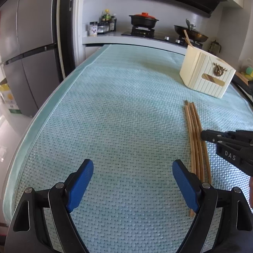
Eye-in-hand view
Q1. Which one is less deep in the scene, the wok at pixel column 191, row 33 or pixel column 71, row 188?
A1. pixel column 71, row 188

Q2. Which one is less deep in the scene, pixel column 175, row 70 or pixel column 129, row 125?
A2. pixel column 129, row 125

Q3. Which one is less deep in the scene, pixel column 56, row 146 or pixel column 66, row 46?
A3. pixel column 56, row 146

Q4. Which one is less deep in the scene, pixel column 155, row 112 or pixel column 140, row 160?
A4. pixel column 140, row 160

